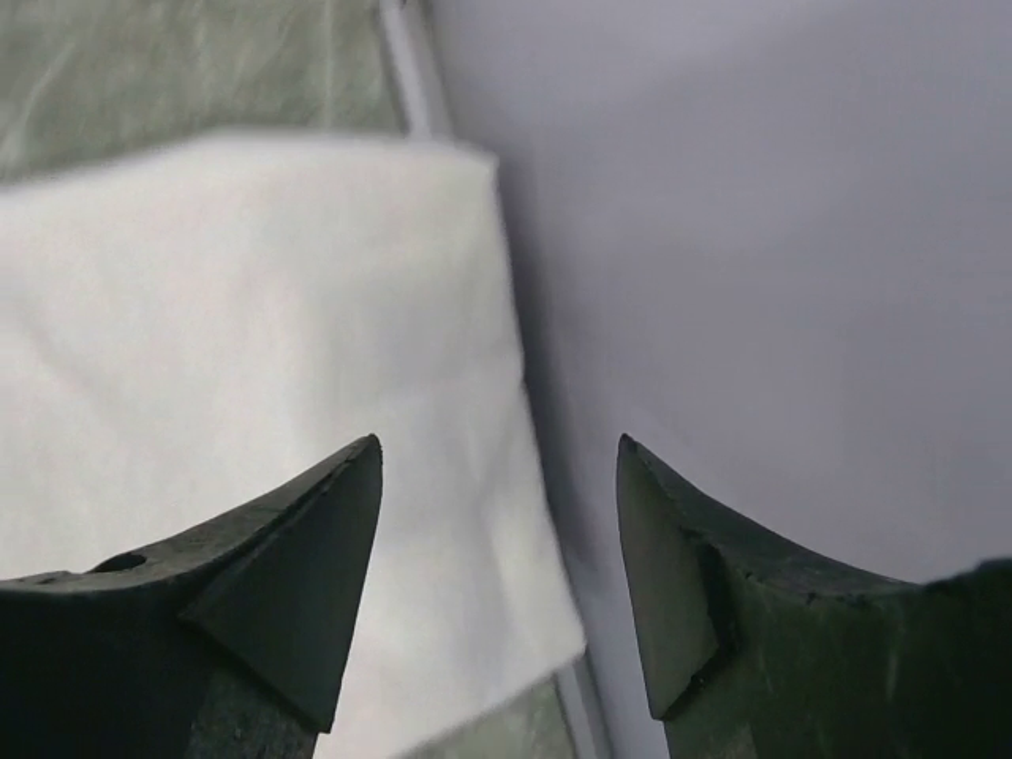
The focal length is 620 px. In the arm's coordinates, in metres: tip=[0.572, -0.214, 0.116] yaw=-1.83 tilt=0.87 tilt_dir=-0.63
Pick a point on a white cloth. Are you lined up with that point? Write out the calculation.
White cloth: at (233, 304)
Where the gripper would land if lowered vertically: (407, 405)
Gap right in the image ≈ -0.060 m
Gap up in the image ≈ 0.038 m
Image right, in the arm's axes = (cos(yaw), sin(yaw)) = (cos(-1.83), sin(-1.83)) = (-0.256, -0.967)
Image up, in the arm's axes = (-sin(yaw), cos(yaw)) = (0.967, -0.256)
Move = gap right × image right + gap up × image up = -0.060 × (-0.256, -0.967) + 0.038 × (0.967, -0.256) = (0.052, 0.048) m
Target = tip + move = (0.572, -0.214) + (0.052, 0.048) = (0.624, -0.166) m
Length of the move = √(0.052² + 0.048²) = 0.071 m
Lined up (within 0.02 m)? 0.071 ≥ 0.02, so no
